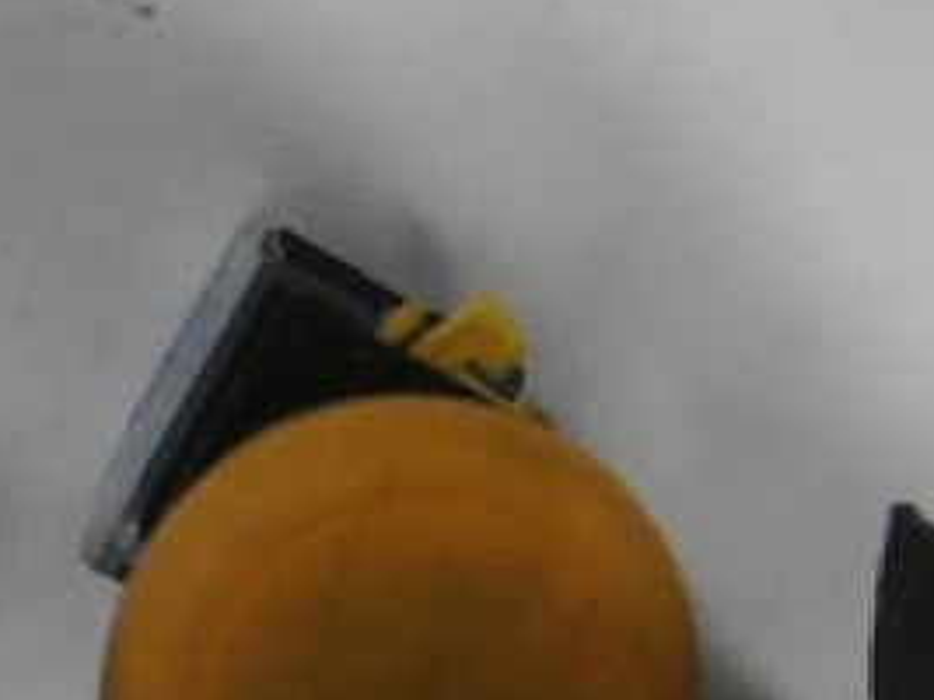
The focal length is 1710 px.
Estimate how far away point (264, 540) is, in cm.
10.5
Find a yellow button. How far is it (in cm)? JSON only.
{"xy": [400, 680], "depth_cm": 10.6}
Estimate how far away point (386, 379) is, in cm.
16.0
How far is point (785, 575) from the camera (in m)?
0.193
